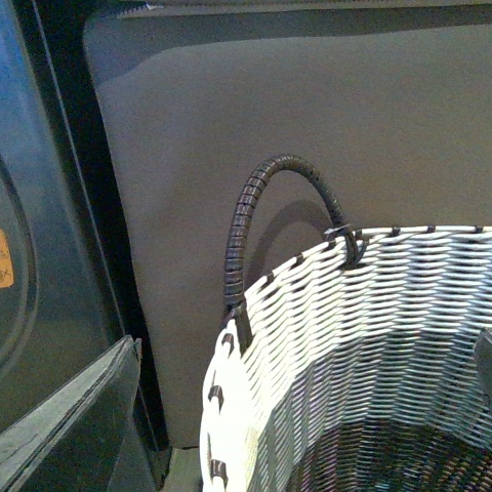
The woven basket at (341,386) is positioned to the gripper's right.
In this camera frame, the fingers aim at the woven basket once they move down.
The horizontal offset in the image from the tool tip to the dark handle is 0.5 cm left.
